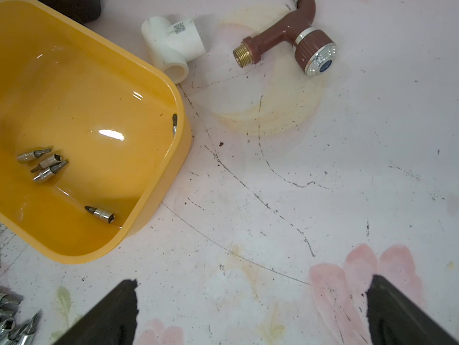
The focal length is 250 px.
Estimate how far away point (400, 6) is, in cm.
28.3
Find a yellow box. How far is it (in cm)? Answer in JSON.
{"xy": [27, 83], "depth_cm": 28.8}
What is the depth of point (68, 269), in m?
0.252
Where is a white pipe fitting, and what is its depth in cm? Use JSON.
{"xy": [173, 41], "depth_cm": 25.2}
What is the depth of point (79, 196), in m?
0.262
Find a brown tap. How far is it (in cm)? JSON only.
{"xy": [314, 53], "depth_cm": 23.9}
